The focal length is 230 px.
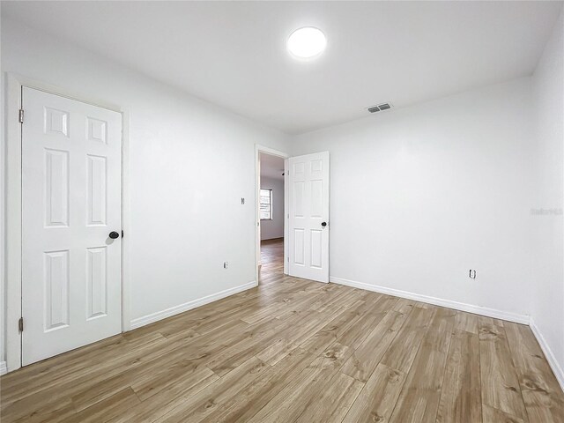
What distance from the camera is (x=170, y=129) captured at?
8.65 ft

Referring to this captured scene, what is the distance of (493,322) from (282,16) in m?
3.50

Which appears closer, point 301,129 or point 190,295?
point 190,295

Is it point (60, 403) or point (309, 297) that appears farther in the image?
point (309, 297)

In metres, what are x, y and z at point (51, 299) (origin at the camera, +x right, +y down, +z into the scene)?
(-1.85, 0.70, 1.88)

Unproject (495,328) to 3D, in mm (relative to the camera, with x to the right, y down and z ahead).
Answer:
(2146, 1173, 2354)

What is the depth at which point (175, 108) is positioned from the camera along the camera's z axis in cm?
268

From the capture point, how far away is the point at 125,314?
89.7 inches

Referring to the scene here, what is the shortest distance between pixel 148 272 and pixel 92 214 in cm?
77

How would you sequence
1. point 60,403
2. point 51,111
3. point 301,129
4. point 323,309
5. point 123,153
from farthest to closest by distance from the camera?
point 301,129, point 323,309, point 123,153, point 51,111, point 60,403

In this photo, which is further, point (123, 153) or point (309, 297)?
point (309, 297)

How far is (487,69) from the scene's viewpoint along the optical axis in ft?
7.54

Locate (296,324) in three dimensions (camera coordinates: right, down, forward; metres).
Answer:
(0.15, 1.18, 2.43)

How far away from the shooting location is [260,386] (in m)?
1.57

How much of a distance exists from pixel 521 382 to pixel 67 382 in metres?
3.12

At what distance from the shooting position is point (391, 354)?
1.93 meters

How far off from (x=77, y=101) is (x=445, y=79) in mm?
3537

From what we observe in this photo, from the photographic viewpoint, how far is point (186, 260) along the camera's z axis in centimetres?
278

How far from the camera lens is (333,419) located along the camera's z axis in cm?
133

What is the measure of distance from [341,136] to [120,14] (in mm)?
2997

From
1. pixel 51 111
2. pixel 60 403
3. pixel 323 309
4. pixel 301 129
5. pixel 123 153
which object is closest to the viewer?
pixel 60 403

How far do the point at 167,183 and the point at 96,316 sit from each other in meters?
1.41

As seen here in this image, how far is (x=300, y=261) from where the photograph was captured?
164 inches
